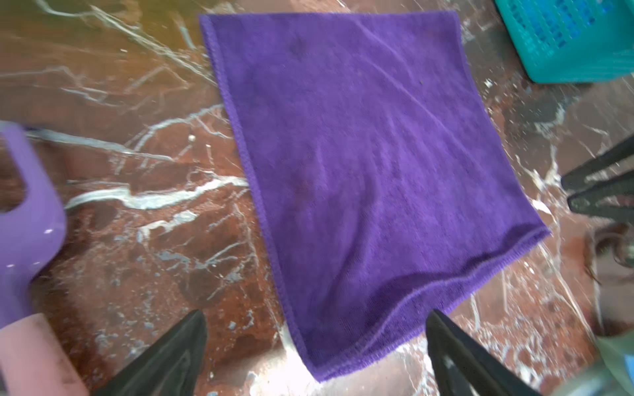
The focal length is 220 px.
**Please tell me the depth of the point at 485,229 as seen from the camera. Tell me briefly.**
Its depth is about 0.229 m.

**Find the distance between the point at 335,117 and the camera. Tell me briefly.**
Looks like 0.210 m.

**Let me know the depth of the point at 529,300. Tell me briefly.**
It's 0.226 m away.

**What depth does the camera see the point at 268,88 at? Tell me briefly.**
I'd say 0.198 m.

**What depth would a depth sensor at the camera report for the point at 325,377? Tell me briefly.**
It's 0.154 m away.

